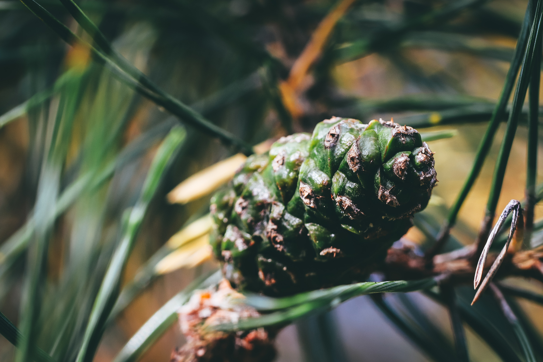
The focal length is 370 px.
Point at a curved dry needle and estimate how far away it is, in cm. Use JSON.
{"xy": [500, 257], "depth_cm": 5.5}
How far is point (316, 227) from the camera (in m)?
0.06
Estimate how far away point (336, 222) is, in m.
0.06
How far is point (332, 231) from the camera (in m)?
0.06
